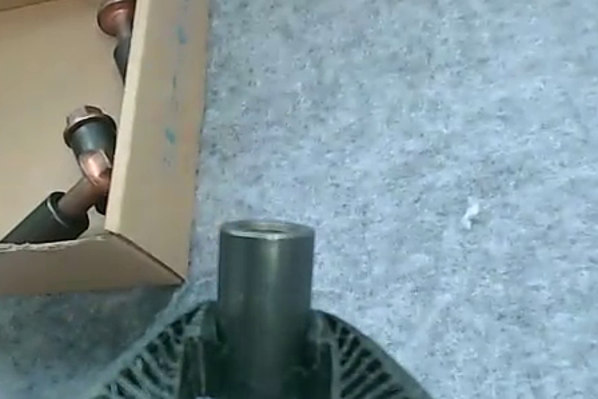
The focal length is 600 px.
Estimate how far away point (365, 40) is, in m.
0.239
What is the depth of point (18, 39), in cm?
29.1
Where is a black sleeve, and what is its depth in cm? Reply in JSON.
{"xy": [264, 268], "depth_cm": 11.2}
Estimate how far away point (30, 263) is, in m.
0.194
